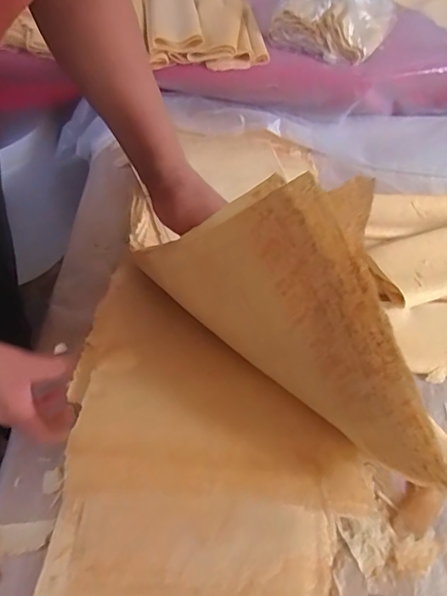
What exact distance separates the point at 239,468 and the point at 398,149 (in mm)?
795

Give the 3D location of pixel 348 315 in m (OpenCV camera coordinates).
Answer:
(0.093, 0.013, 0.353)

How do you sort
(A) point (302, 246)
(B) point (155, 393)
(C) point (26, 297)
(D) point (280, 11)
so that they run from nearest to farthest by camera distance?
(A) point (302, 246), (B) point (155, 393), (C) point (26, 297), (D) point (280, 11)

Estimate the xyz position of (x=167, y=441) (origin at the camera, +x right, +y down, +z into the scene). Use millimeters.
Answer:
(-50, 129, 430)

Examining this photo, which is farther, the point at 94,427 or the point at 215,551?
the point at 215,551

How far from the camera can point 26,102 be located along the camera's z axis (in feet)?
3.111

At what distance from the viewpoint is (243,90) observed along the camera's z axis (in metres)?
0.928

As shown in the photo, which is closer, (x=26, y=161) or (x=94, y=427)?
(x=94, y=427)

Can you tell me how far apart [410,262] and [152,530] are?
1.656 ft

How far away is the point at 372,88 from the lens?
0.935 meters

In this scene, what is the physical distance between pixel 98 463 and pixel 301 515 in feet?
0.800

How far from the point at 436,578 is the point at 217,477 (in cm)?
28.3

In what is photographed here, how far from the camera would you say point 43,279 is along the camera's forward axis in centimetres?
70.5

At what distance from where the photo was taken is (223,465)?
0.420 meters

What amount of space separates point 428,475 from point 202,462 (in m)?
0.185

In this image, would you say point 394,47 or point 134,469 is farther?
point 394,47

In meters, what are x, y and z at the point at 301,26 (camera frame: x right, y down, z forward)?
(0.152, -0.529, 0.913)

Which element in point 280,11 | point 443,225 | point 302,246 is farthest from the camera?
point 280,11

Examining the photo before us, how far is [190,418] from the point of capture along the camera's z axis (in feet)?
1.476

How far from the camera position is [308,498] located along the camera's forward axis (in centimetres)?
40.4

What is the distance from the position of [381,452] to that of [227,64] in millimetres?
761

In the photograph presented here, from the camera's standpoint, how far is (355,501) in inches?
16.06

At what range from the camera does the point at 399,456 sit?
385 mm
